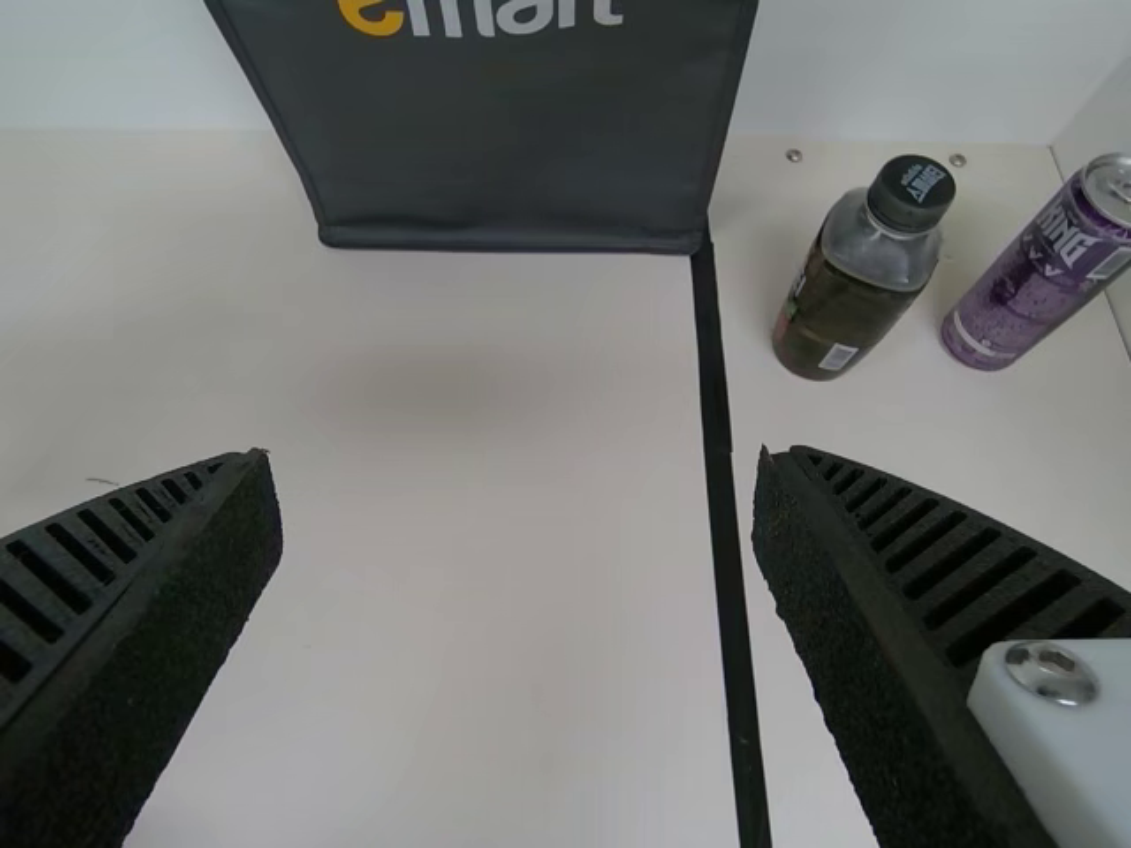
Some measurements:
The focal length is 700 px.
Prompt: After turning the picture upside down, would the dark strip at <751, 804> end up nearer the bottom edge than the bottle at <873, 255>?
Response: no

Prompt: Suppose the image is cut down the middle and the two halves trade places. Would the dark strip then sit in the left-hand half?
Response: yes

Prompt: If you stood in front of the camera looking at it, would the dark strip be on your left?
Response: yes

